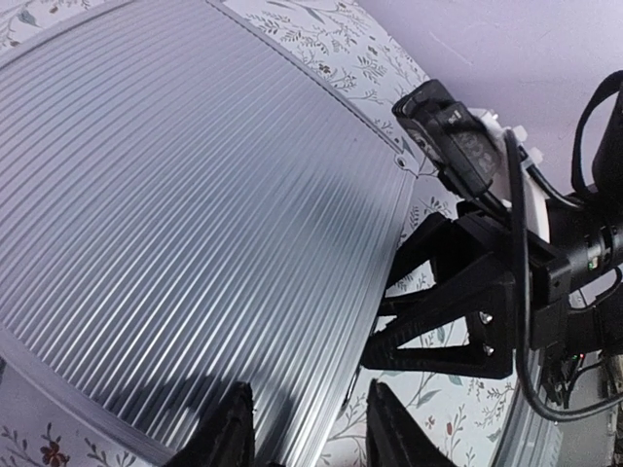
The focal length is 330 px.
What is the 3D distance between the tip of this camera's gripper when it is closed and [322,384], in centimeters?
1.9

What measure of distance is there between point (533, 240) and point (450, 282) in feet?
0.150

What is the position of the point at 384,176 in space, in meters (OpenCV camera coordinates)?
(0.042, -0.029, 0.179)

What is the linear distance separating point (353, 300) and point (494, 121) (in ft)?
0.318

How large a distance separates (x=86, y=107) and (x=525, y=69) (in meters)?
0.560

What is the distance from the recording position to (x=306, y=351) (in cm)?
11.4

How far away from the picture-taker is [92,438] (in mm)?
107

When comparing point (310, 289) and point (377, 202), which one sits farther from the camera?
point (377, 202)

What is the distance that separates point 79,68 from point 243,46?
0.304ft

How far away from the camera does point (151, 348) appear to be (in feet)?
0.287

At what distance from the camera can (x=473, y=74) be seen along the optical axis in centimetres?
46.1

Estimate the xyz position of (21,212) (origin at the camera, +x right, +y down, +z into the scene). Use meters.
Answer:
(-0.092, -0.005, 0.079)

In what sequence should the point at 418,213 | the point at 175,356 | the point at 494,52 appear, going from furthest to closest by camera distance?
the point at 494,52 → the point at 418,213 → the point at 175,356

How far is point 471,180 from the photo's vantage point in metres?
0.131

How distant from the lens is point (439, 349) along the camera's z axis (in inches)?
6.04

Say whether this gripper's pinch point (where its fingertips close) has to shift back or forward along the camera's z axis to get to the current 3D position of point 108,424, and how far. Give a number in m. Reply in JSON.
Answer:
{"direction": "back", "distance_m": 0.022}

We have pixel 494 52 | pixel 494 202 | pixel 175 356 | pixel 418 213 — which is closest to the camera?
pixel 175 356

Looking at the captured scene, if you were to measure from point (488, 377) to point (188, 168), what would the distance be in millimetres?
169

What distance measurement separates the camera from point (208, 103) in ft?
0.448

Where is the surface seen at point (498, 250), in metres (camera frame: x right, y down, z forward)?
(0.087, 0.010, 0.134)

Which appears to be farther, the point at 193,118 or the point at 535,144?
the point at 535,144

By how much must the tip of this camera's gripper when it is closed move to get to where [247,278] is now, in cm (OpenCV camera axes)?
(-2.2, -3.4, 2.0)

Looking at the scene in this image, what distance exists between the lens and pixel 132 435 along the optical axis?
0.074 m

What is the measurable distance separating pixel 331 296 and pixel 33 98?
144 mm

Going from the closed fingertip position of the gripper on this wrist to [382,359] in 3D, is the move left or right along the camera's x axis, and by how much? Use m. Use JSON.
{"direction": "right", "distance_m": 0.036}

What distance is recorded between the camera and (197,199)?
0.116 meters

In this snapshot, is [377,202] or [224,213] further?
[377,202]
